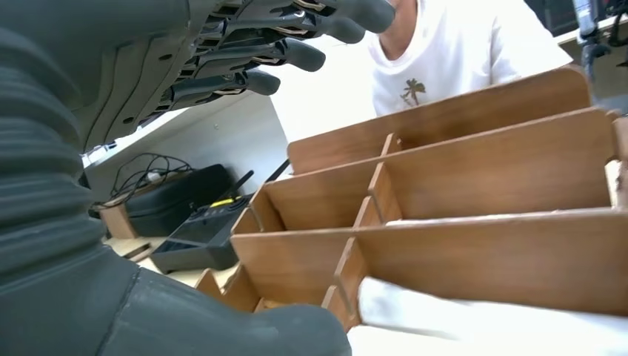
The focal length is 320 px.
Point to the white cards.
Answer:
[459, 320]

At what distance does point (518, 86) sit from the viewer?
153 millimetres

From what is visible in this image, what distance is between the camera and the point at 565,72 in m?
0.141

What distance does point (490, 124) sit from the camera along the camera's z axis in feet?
0.543
